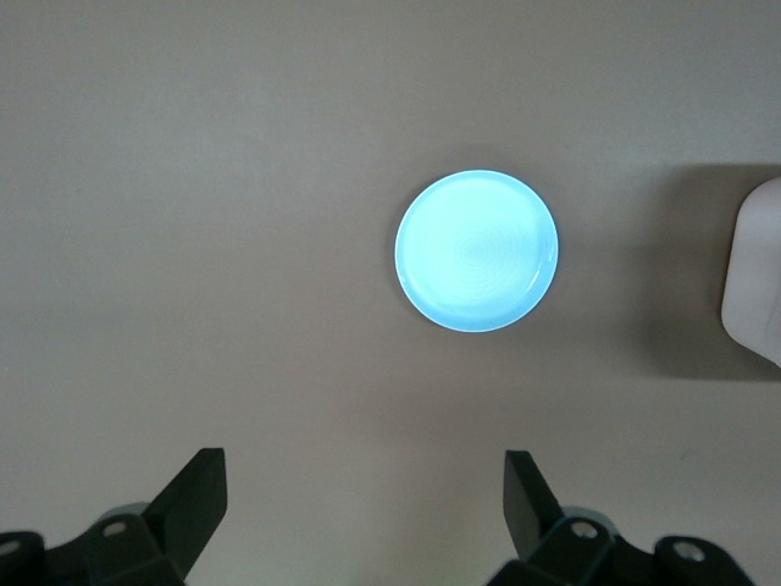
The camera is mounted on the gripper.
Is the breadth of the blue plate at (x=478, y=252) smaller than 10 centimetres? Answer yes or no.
no
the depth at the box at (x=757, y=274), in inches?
~19.1 inches
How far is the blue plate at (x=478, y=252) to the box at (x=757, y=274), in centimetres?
~28.7 centimetres
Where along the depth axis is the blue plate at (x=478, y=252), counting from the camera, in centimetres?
~55.5 centimetres
